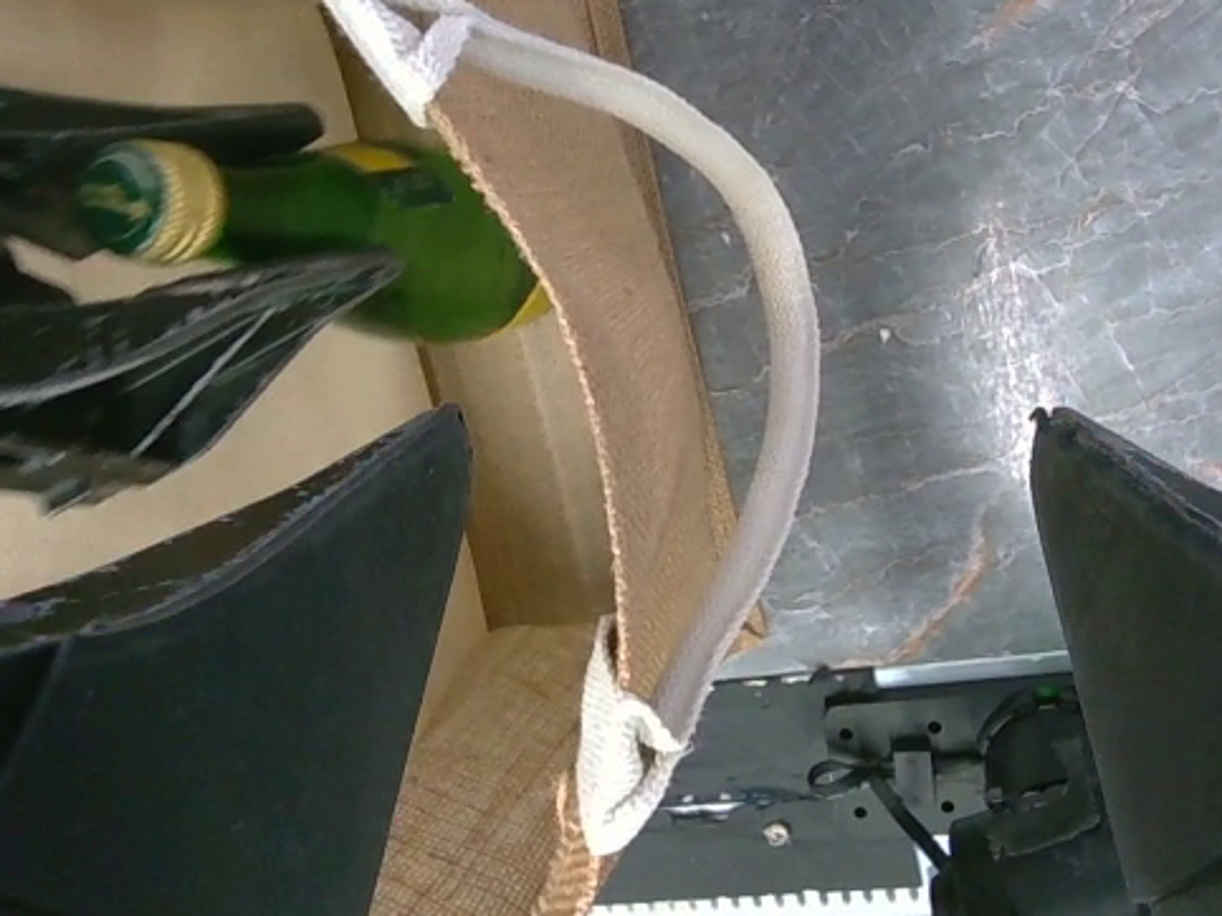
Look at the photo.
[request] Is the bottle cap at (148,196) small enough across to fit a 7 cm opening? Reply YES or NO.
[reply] YES
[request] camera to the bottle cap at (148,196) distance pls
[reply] The bottle cap at (148,196) sits about 22.0 cm away.
